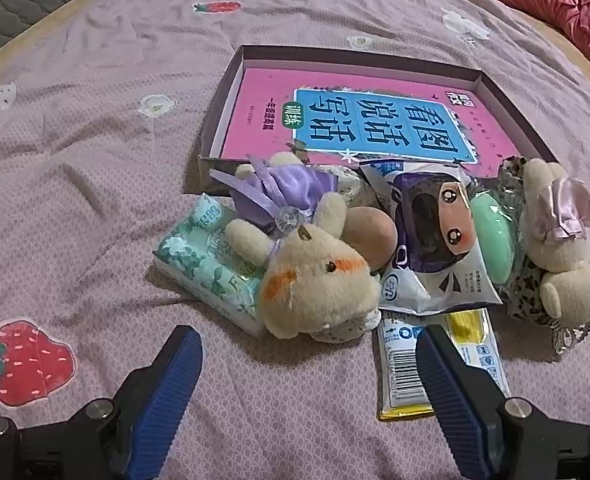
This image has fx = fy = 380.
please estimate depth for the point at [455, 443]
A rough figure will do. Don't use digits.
Eight centimetres.
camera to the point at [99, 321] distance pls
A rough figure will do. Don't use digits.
Twenty centimetres.
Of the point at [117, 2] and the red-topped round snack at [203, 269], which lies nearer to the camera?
No red-topped round snack visible.
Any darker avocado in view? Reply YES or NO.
NO.
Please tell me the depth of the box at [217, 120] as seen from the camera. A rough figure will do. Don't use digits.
Thirty centimetres.
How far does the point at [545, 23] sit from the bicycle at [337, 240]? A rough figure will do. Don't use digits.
Bicycle not found.
